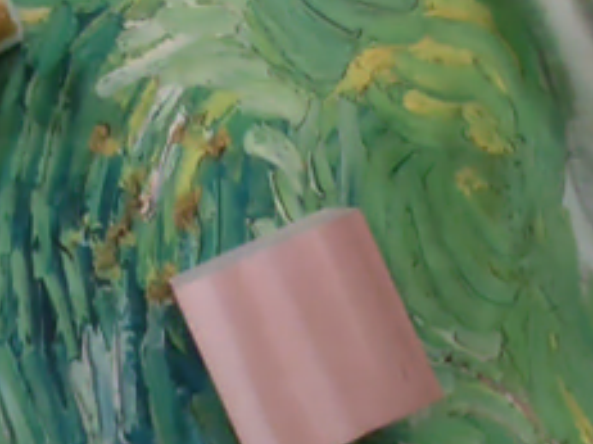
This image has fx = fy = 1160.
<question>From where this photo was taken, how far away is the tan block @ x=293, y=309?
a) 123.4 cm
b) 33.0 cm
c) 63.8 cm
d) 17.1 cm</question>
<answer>b)</answer>
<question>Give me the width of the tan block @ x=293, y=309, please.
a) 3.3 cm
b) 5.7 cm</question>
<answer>b)</answer>
